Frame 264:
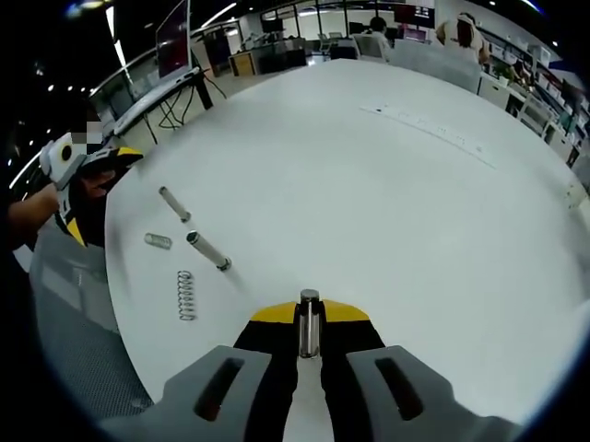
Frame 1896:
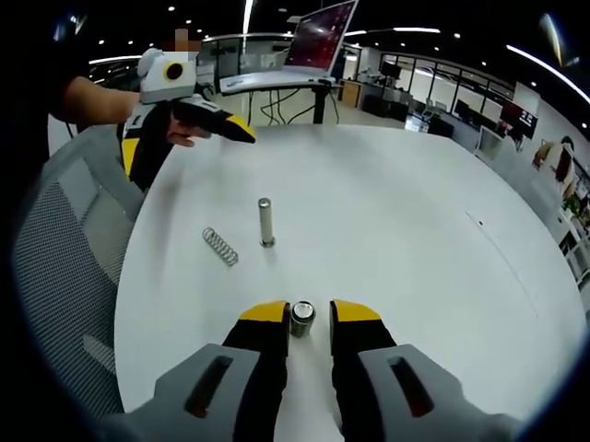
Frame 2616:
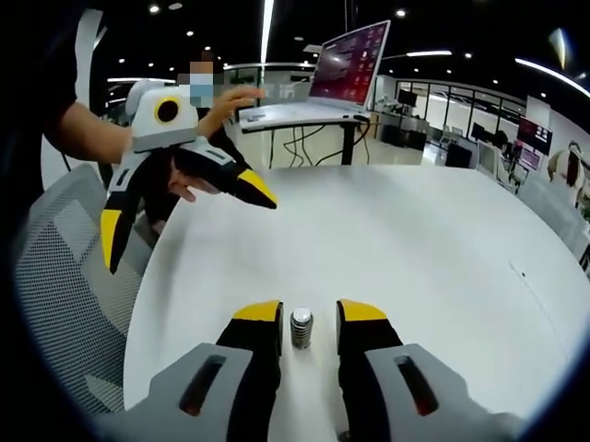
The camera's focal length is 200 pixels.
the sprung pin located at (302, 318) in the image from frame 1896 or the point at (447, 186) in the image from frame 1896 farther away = the point at (447, 186) in the image from frame 1896
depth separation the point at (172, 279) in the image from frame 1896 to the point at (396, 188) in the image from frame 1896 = 0.153 m
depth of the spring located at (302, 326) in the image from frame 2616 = 0.114 m
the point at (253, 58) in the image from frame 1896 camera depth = 3.908 m
